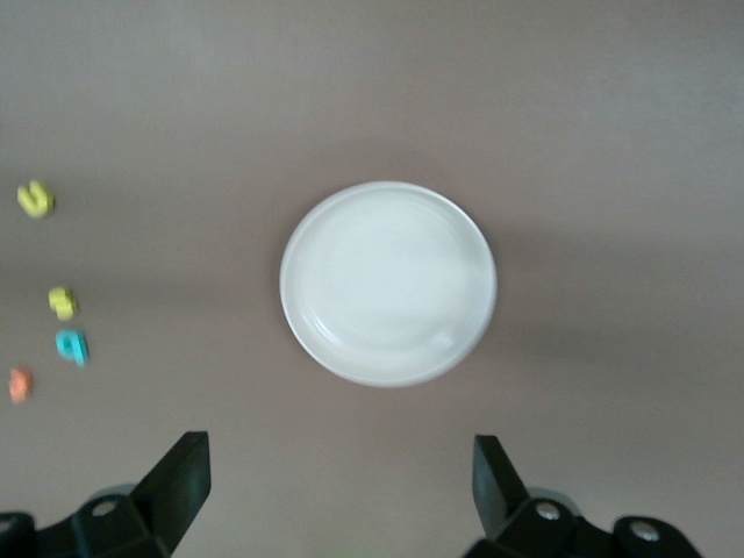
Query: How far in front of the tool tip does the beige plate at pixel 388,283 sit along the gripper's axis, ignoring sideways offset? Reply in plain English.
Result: Measured along the approach axis, the fingertips are short of the beige plate at pixel 388,283 by 27.8 cm.
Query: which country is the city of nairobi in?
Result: kenya
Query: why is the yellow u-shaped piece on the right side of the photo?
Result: the yellow u-shaped piece is actually on the left side.
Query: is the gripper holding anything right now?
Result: no, its jaws are open and not holding anything.
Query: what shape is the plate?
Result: round
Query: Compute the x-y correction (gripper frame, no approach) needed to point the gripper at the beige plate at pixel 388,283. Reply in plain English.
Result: The in-plane displacement between the gripper axis and the beige plate at pixel 388,283 amounts to 2.7 cm to the right and 2.6 cm up.
